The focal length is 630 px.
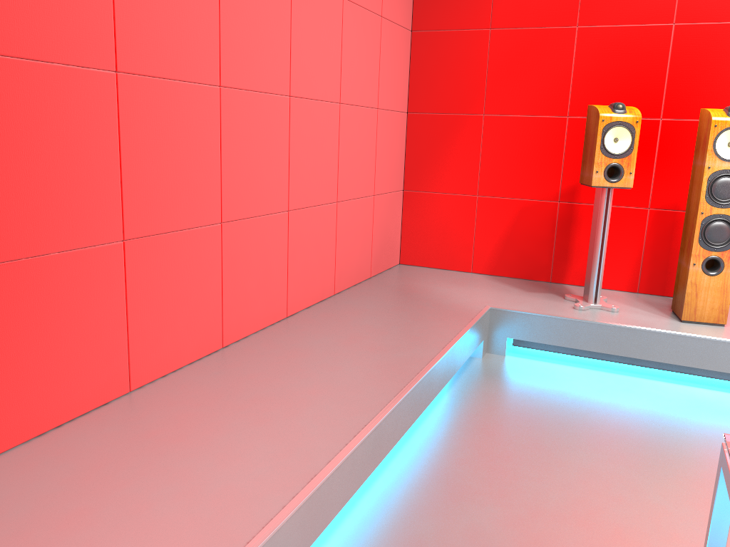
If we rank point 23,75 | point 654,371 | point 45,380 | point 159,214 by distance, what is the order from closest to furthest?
point 23,75 → point 45,380 → point 159,214 → point 654,371

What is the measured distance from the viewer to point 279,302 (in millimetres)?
2869

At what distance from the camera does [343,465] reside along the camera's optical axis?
170 centimetres

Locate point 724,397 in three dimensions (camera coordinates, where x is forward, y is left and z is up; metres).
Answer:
(2.87, -1.63, -0.56)

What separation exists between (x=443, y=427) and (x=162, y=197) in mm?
1342

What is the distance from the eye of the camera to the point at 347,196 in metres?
3.41

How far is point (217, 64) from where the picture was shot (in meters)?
2.26

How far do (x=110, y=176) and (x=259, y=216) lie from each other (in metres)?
0.83

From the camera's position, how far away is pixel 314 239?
311cm

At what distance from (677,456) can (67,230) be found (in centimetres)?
219

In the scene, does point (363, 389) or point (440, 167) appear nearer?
point (363, 389)

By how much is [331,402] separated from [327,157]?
4.84 feet

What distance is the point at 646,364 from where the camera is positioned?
3.22 m

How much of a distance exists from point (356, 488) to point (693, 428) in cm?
153

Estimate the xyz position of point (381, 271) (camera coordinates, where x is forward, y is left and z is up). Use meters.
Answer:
(4.00, -0.10, 0.01)

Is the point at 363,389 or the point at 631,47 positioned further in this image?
the point at 631,47

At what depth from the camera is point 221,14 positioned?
2.25 metres

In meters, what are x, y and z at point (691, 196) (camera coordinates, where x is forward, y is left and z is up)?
(3.15, -1.63, 0.38)

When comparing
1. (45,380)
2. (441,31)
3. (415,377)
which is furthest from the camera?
(441,31)

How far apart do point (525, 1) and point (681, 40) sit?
88cm

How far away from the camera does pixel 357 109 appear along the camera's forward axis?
133 inches

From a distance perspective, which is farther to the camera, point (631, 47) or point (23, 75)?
point (631, 47)

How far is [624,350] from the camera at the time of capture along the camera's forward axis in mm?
3058
